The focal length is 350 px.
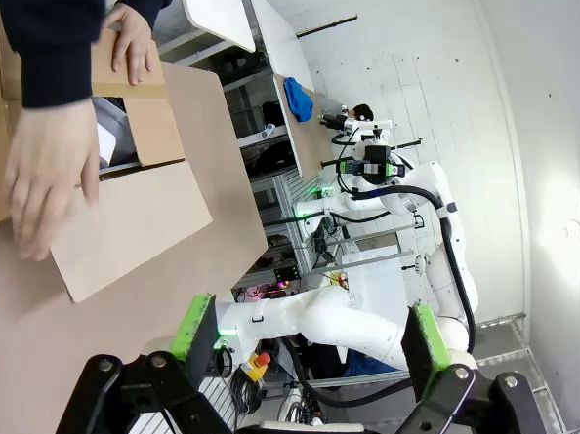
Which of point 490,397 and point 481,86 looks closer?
point 490,397

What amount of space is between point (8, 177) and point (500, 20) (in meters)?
4.951

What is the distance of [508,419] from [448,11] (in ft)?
17.150

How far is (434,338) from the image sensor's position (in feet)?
0.356

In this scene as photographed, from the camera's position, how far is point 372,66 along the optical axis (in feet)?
14.349

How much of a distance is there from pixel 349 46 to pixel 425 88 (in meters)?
1.168

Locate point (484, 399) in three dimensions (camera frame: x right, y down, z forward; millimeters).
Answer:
(56, 51, 80)

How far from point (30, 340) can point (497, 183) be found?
5.288 m

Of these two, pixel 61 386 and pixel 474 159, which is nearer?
pixel 61 386

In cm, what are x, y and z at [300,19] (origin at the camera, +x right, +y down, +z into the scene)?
(13.3, -267.8, 427.9)

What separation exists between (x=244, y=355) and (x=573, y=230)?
4.043 meters

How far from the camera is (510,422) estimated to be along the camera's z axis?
69 mm

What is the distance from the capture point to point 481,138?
4326 mm

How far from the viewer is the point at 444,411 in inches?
2.81

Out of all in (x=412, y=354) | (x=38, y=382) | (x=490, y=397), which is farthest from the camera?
(x=38, y=382)

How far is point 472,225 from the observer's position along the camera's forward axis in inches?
184.59

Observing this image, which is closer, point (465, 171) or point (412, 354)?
point (412, 354)

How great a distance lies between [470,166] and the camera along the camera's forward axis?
176.16 inches

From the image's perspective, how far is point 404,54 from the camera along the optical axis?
4.232m

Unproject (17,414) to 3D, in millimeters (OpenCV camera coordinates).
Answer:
(-330, 232, 280)

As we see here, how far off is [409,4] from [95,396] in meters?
5.149

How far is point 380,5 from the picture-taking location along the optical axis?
404.9cm

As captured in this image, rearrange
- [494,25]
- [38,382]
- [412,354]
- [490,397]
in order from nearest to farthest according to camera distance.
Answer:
[490,397], [412,354], [38,382], [494,25]
